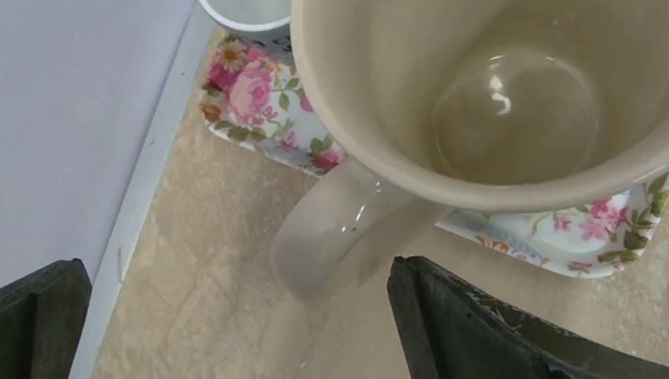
Work out how far the spot at pixel <485, 361> is from the camera's viewpoint. [centimetres] A rough figure will do.

around 10 cm

Work out how far the spot at pixel <606, 296> is from the camera's viewpoint. [centimetres] A rough figure will do.

around 22 cm

How far off is the spot at pixel <558, 84> from whoever took this picture? [centimetres] A rough figure will do.

around 22 cm

Would the spot at pixel <297, 353> be more than 20 cm from the camera in this shot? True or false?

true

How much distance separates the camera from the spot at pixel <42, 330>? [centimetres] A rough figure will do.

around 11 cm

